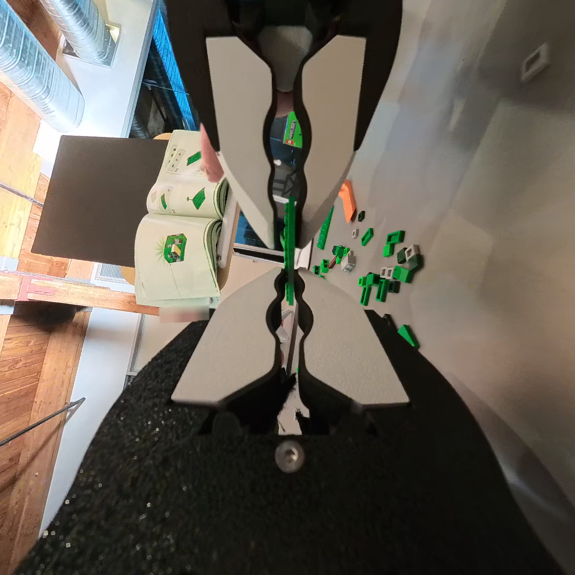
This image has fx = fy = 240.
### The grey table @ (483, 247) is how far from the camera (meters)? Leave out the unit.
0.103

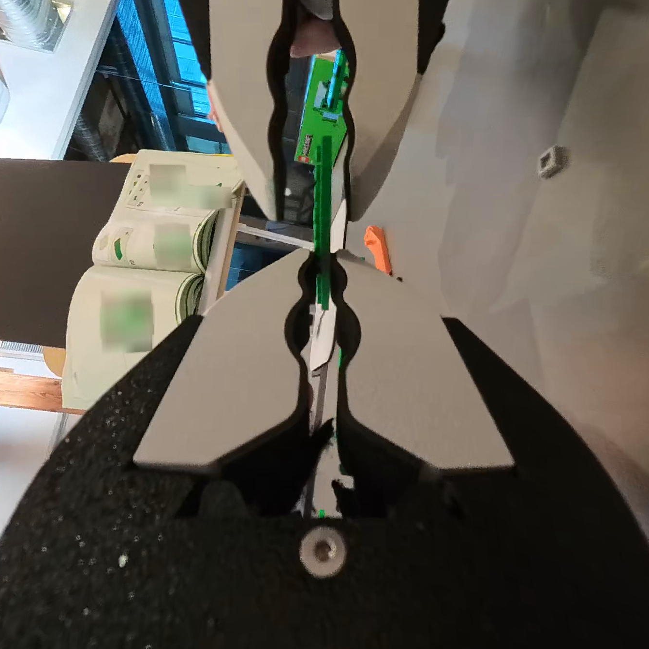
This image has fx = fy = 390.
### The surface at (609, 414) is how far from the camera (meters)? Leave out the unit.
0.105

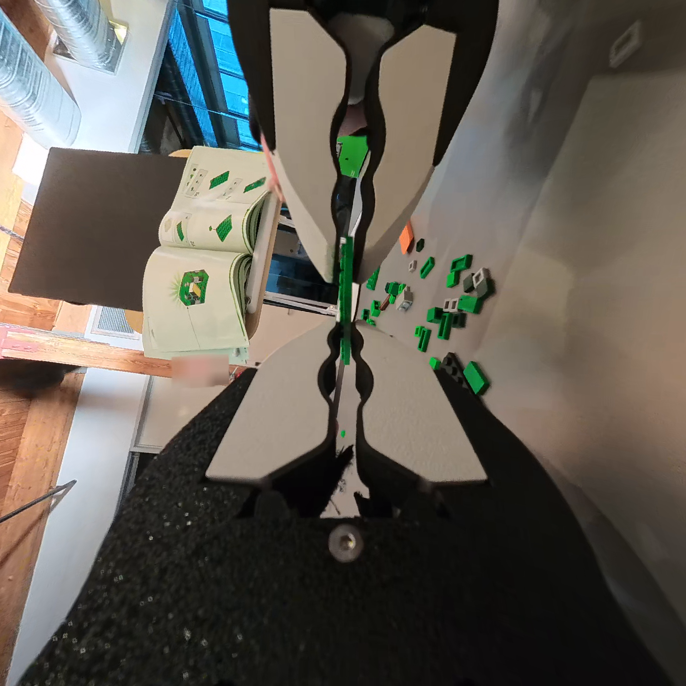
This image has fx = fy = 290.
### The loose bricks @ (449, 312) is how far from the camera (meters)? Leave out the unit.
0.172

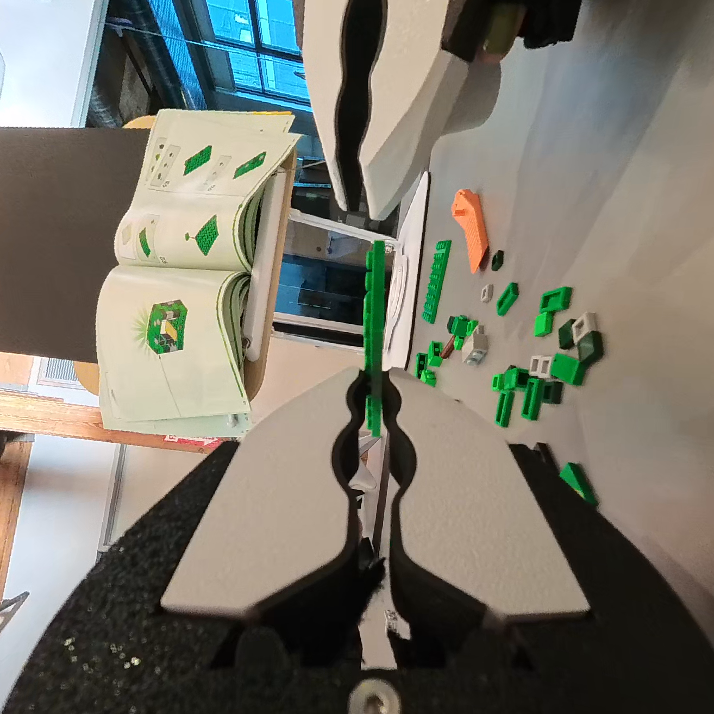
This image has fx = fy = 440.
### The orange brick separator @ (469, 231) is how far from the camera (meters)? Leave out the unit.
0.278

